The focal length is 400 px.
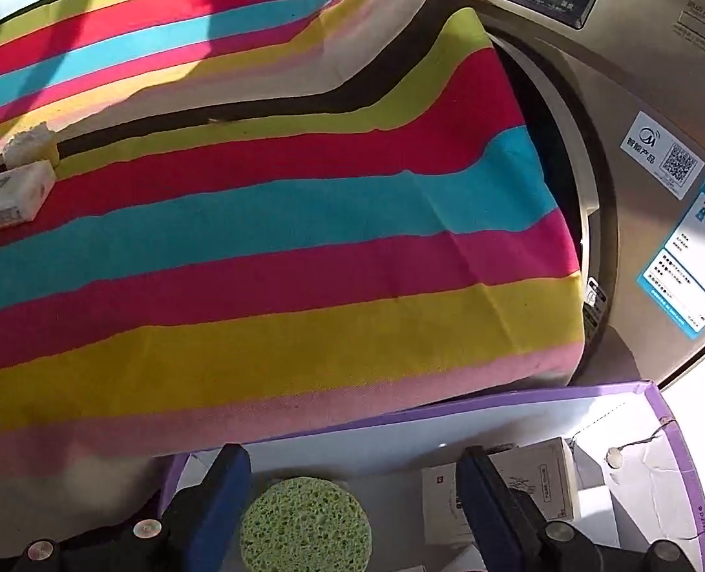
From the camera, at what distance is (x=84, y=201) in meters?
0.224

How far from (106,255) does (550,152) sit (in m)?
0.287

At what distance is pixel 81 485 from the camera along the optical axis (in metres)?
0.126

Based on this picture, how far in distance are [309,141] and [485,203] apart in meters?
0.134

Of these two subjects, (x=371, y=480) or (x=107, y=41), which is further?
(x=107, y=41)

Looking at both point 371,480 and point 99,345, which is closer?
point 99,345

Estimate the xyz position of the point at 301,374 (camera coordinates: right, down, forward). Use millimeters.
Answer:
(-21, 36, 158)

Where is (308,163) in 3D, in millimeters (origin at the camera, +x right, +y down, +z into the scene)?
(-29, -84, 261)

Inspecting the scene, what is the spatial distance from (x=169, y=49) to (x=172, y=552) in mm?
522

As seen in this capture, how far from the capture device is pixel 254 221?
21.7 centimetres

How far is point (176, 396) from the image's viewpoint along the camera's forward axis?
0.144 m

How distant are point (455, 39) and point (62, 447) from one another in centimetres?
34.5

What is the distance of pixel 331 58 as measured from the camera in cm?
36.1

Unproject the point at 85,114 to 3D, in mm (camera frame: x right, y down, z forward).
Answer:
(-280, -195, 327)

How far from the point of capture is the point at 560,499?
17.0 cm

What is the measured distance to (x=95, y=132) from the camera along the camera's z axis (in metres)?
0.295

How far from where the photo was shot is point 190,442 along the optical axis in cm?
13.6

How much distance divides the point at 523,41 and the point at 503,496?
347 millimetres

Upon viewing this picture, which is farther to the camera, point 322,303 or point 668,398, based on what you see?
point 668,398

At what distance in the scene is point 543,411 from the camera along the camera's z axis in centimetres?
21.1

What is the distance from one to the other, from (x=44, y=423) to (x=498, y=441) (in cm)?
26.5

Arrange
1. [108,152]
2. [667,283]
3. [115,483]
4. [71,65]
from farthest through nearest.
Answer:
[71,65]
[108,152]
[667,283]
[115,483]

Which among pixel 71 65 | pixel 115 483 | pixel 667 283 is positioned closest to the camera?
pixel 115 483
